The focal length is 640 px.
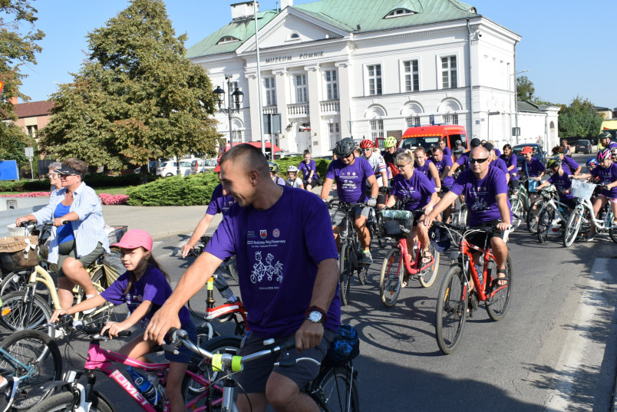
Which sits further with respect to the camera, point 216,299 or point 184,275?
point 216,299

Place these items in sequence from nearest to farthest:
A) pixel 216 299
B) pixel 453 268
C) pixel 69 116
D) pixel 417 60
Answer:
pixel 453 268, pixel 216 299, pixel 69 116, pixel 417 60

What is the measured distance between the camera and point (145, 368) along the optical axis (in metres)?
3.73

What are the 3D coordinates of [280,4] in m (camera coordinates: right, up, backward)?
(-2.69, 19.48, -62.07)

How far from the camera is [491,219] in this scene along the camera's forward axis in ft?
22.0

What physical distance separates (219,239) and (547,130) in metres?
72.8

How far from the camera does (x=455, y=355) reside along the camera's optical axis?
230 inches

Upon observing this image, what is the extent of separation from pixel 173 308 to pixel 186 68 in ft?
109

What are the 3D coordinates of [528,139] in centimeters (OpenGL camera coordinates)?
(2187, 664, -6307)

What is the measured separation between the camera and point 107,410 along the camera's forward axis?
11.2ft

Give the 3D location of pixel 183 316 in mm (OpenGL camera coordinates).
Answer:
(-789, -695, -4006)

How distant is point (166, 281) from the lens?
422 cm

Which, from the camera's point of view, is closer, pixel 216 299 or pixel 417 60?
pixel 216 299

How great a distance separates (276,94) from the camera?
187ft

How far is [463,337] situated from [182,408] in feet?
11.4

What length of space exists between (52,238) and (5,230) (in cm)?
208

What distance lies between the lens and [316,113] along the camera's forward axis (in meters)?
55.5

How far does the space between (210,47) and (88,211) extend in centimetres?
5714

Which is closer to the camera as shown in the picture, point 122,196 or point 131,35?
point 122,196

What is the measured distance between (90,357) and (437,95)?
50.4 m

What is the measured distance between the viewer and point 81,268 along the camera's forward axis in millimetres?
6235

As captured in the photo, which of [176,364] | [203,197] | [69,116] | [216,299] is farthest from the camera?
[69,116]

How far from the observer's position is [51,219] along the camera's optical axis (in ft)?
23.1
